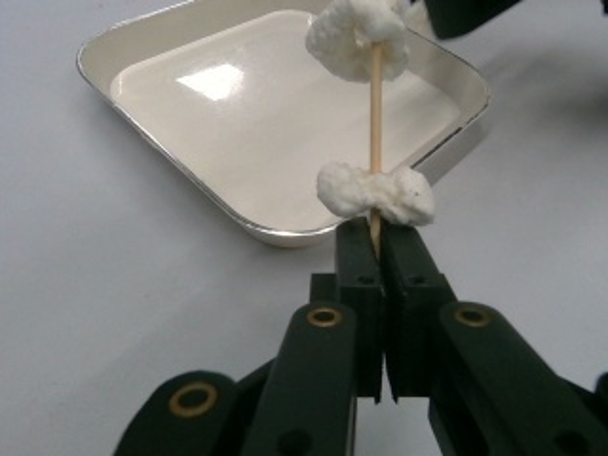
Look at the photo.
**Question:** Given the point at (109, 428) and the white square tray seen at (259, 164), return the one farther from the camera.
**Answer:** the white square tray seen at (259, 164)

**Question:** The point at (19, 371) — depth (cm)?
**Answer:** 12.4 centimeters

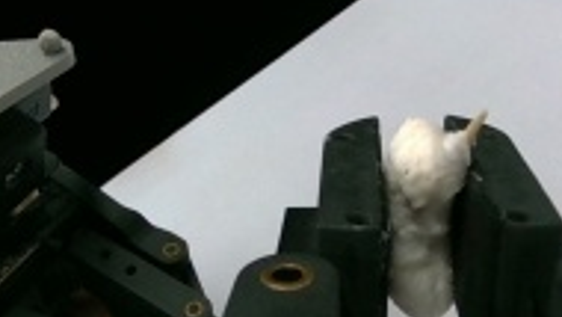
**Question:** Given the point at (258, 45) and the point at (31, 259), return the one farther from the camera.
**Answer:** the point at (258, 45)

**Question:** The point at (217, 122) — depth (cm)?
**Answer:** 47.9 centimeters

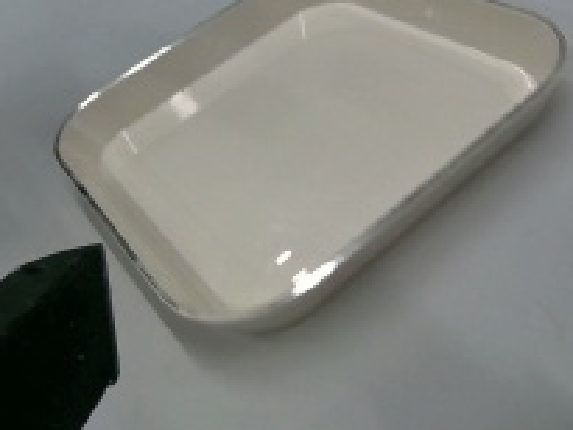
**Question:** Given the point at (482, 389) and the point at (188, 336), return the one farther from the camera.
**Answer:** the point at (188, 336)

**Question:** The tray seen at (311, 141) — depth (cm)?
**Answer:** 21.9 centimeters

